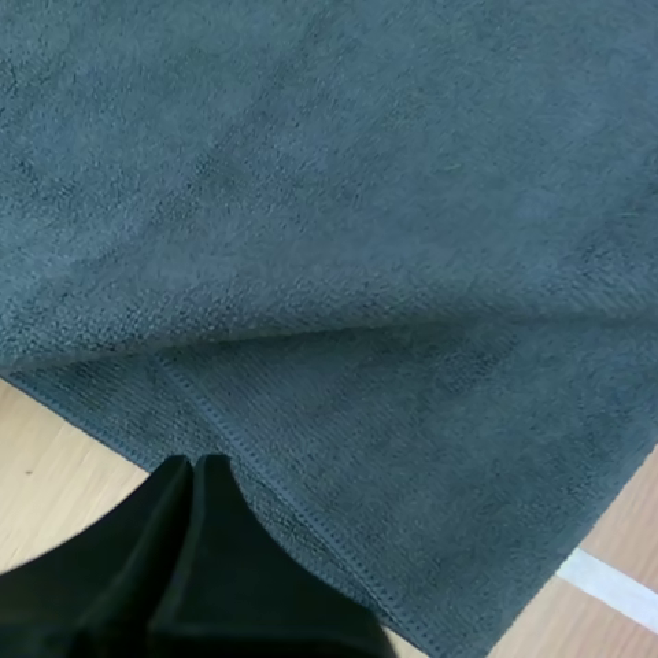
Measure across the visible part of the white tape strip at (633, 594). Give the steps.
Physical size: about 1.2 cm
Opposite edges: (623, 613), (640, 584)
Apparent size = sqrt((640 - 623)^2 + (613 - 584)^2) = 34 px
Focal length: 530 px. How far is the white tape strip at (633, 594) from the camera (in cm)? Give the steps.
Distance from the camera = focal length * physical size / apparent size = 530 * 1.2 / 34 = 18.7 cm
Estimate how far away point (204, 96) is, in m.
0.20
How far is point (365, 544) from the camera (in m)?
0.18
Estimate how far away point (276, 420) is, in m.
0.19
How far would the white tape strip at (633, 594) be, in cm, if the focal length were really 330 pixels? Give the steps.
Distance from the camera = focal length * physical size / apparent size = 330 * 1.2 / 34 = 11.6 cm
